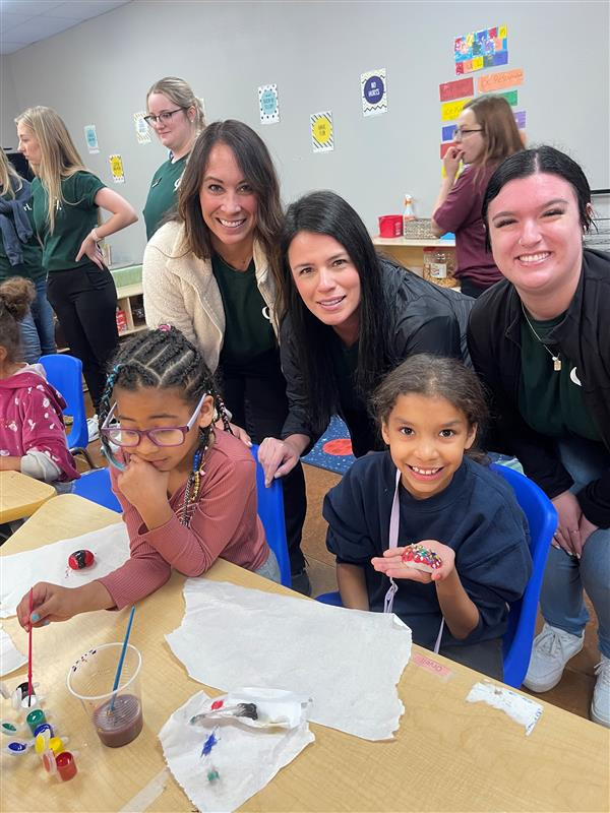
Please check if the clear plastic cup's width goes beyond 0.5 ft. -> nope
Which is nearer to us in this shot, the clear plastic cup or the white sneaker seen at (550, 658)? -> the clear plastic cup
Report the depth value at the gold cross necklace. Round it. -> 4 ft
